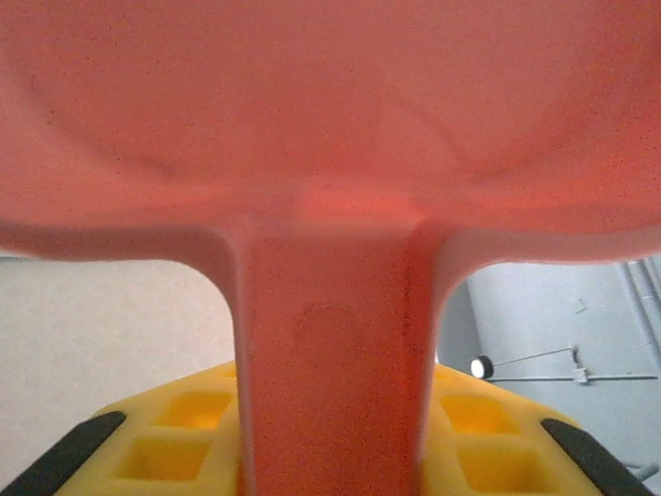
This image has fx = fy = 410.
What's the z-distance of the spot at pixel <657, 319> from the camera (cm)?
189.8 centimetres

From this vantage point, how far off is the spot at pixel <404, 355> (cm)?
5.6 centimetres

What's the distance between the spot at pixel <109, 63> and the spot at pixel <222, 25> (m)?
0.022 metres

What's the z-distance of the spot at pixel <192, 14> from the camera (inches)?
2.8 inches

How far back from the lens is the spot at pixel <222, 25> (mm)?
73 millimetres

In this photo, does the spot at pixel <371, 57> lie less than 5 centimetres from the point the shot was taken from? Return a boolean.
False

